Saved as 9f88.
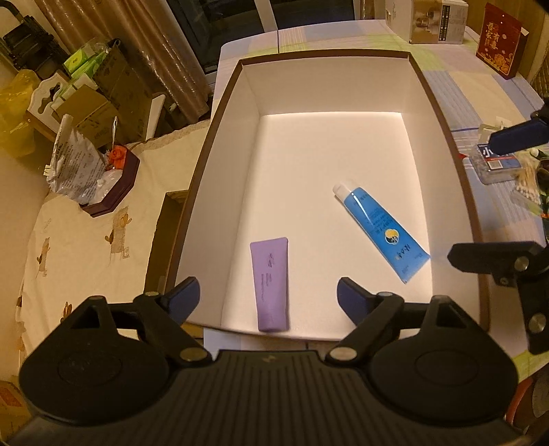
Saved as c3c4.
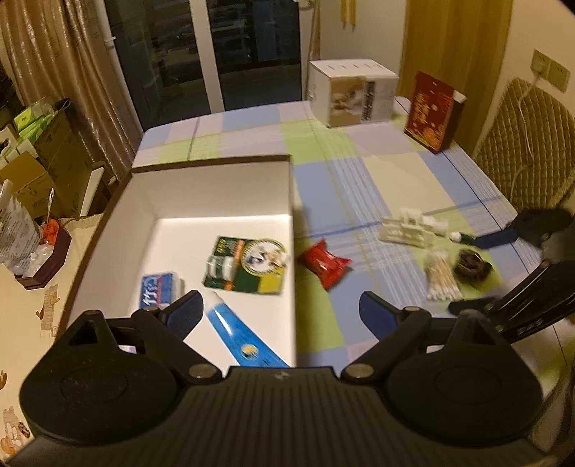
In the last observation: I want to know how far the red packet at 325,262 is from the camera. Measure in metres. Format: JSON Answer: {"answer_m": 0.350}
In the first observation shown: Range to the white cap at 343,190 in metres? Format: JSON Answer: {"answer_m": 0.296}
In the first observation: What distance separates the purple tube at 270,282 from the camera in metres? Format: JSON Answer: {"answer_m": 0.272}
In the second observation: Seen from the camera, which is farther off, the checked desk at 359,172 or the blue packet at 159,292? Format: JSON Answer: {"answer": "checked desk"}
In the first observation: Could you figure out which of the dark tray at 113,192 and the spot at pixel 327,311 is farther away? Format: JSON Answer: {"answer": "dark tray at 113,192"}
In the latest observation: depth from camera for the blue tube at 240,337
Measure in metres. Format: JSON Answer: {"answer_m": 0.296}
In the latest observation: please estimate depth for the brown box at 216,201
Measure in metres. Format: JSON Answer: {"answer_m": 0.414}
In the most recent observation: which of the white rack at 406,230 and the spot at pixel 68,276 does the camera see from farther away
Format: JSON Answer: {"answer": "spot at pixel 68,276"}
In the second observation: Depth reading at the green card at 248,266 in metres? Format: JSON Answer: {"answer_m": 0.377}
